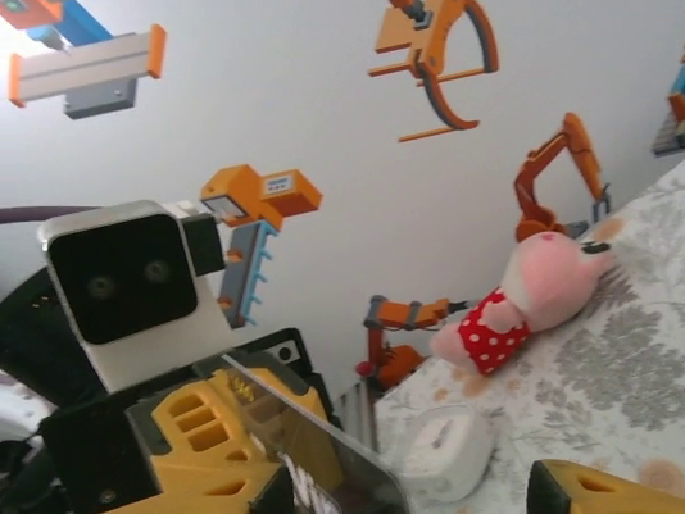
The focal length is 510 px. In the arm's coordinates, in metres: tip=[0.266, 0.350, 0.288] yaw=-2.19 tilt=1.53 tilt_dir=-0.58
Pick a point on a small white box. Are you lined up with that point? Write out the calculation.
Small white box: pixel (445, 451)
Spot straight below the gripper: (411, 486)
Gap right in the picture ≈ -0.147 m, after correcting for the viewing angle (in raw pixels, the point is right of the landing spot)
Gap up in the picture ≈ 0.273 m
Picture right, in the arm's axes = (cos(yaw), sin(yaw)) = (cos(-2.19), sin(-2.19)) = (-0.580, -0.814)
Picture up, in the arm's axes = (-sin(yaw), cos(yaw)) = (0.814, -0.580)
Move = gap right × picture right + gap up × picture up = -0.147 × (-0.580, -0.814) + 0.273 × (0.814, -0.580) = (0.307, -0.039) m
New position = tip + move = (0.266, 0.350) + (0.307, -0.039) = (0.573, 0.311) m
Distance to move = √(0.307² + (-0.039)²) = 0.309 m
Lined up (within 0.02 m)? 0.309 ≥ 0.02, so no
